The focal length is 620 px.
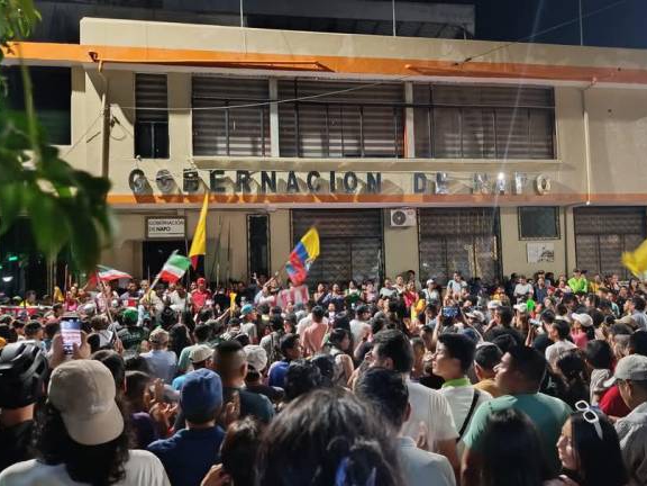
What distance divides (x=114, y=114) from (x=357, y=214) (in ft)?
25.1

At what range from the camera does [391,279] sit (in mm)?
19138

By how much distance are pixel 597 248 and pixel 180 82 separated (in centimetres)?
1454

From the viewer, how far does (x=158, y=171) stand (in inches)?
666

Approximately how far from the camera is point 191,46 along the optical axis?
1678 cm

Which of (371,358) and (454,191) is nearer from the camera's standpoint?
(371,358)

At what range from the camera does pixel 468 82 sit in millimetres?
19194

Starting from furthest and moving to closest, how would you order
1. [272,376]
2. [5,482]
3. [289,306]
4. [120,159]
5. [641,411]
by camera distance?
[120,159] → [289,306] → [272,376] → [641,411] → [5,482]

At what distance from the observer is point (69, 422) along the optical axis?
2402 mm

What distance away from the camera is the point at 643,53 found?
19.9 meters

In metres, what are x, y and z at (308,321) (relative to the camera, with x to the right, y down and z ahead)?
(-0.22, 1.12, 8.86)

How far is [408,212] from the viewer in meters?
19.2

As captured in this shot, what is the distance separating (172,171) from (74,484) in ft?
50.1

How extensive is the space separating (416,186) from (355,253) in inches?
110

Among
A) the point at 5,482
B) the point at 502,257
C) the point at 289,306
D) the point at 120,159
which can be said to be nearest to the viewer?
the point at 5,482

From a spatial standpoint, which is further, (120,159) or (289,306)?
(120,159)

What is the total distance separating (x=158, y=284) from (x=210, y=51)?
6473 mm

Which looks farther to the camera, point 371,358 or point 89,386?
point 371,358

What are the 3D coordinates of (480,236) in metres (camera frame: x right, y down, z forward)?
(5.10, -0.20, 20.08)

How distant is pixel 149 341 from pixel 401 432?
4.56m

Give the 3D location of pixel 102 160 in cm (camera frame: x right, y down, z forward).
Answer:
(-590, -221, 1659)

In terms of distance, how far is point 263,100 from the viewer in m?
18.1

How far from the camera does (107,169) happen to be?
16.4 m
